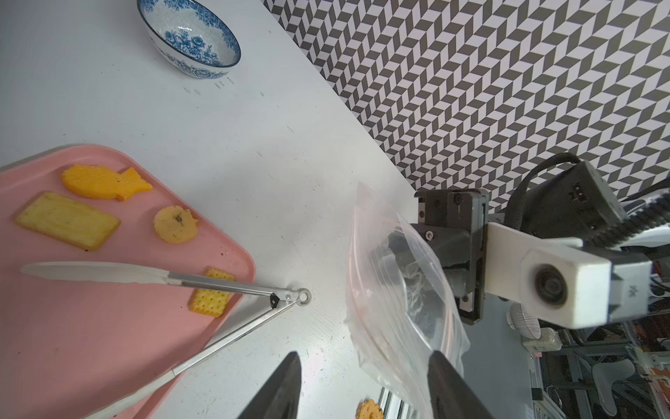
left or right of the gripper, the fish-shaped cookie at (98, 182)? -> For the fish-shaped cookie at (98, 182), it's left.
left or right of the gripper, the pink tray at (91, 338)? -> For the pink tray at (91, 338), it's left.
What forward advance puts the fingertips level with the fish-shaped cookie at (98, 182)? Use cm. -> Close to 17.3 centimetres.
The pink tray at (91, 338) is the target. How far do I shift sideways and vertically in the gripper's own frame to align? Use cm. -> Shift 23.8 centimetres left and 9.2 centimetres down.
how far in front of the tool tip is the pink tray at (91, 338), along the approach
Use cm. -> Close to 8.4 centimetres.
